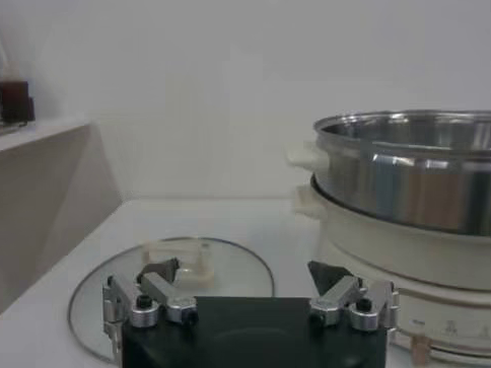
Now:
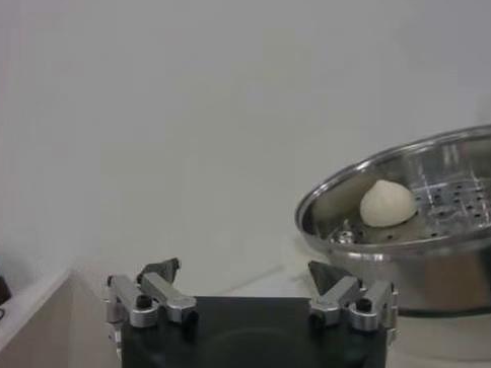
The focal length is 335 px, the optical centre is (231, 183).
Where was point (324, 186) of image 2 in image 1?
[353, 117]
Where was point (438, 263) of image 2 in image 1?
[431, 175]
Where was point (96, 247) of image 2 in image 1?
[122, 108]
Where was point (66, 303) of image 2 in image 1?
[77, 148]
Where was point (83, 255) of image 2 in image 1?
[108, 111]
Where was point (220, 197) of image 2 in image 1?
[250, 107]
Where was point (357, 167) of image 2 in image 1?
[391, 115]
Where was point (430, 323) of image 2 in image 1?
[397, 232]
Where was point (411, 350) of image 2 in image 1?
[368, 258]
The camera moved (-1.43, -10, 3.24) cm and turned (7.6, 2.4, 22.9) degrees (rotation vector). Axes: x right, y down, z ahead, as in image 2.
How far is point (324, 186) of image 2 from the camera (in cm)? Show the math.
Match in image 1: (353, 117)
Lens distortion: small
Without the rotation = (353, 117) rotated by (-7.6, -2.4, -22.9) degrees = (310, 124)
Shift in y = 124 - 186 = -62 px
Pixels from centre = 124 - 183 = -59 px
Depth = (focal length × move down - pixels from centre × move ahead) / shift = (335 × (-10) - (-59) × 3.24) / (-62) = (-3350 - (-191.16)) / (-62) = -3158.84 / (-62) = 50.9 cm
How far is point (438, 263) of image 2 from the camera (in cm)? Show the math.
Match in image 1: (431, 175)
Lens distortion: small
Without the rotation = (431, 175) rotated by (-7.6, -2.4, -22.9) degrees = (401, 146)
Shift in y = 146 - 263 = -117 px
Pixels from centre = 146 - 183 = -37 px
Depth = (focal length × move down - pixels from centre × move ahead) / shift = (335 × (-10) - (-37) × 3.24) / (-117) = (-3350 - (-119.88)) / (-117) = -3230.12 / (-117) = 27.6 cm
